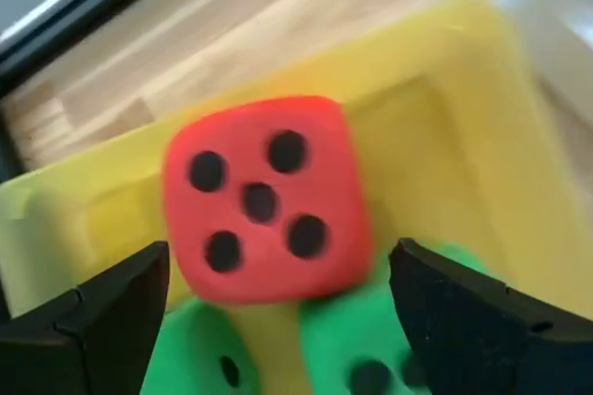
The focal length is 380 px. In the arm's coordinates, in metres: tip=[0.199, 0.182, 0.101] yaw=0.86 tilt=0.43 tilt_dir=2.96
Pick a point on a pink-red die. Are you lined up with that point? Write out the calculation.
Pink-red die: at (262, 198)
Going straight down, the gripper lands at: (291, 240)
Gap right in the picture ≈ -0.012 m
Gap up in the picture ≈ 0.016 m
Picture right, in the arm's axes = (cos(yaw), sin(yaw)) = (cos(0.86), sin(0.86)) = (0.652, 0.758)
Picture up, in the arm's axes = (-sin(yaw), cos(yaw)) = (-0.758, 0.652)
Move = gap right × picture right + gap up × picture up = -0.012 × (0.652, 0.758) + 0.016 × (-0.758, 0.652) = (-0.020, 0.001) m
New position = tip + move = (0.199, 0.182) + (-0.020, 0.001) = (0.179, 0.183) m
Distance to move = √((-0.020)² + 0.001²) = 0.02002 m
Lined up (within 0.02 m)? 0.02002 ≥ 0.02, so no
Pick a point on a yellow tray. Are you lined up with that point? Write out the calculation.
Yellow tray: at (448, 129)
Going straight down, the gripper lands at: (291, 240)
Gap right in the picture ≈ 0.078 m
Gap up in the picture ≈ 0.052 m
Picture right, in the arm's axes = (cos(yaw), sin(yaw)) = (cos(0.86), sin(0.86)) = (0.652, 0.758)
Picture up, in the arm's axes = (-sin(yaw), cos(yaw)) = (-0.758, 0.652)
Move = gap right × picture right + gap up × picture up = 0.078 × (0.652, 0.758) + 0.052 × (-0.758, 0.652) = (0.011, 0.093) m
New position = tip + move = (0.199, 0.182) + (0.011, 0.093) = (0.210, 0.275) m
Distance to move = √(0.011² + 0.093²) = 0.094 m
Lined up (within 0.02 m)? 0.094 ≥ 0.02, so no
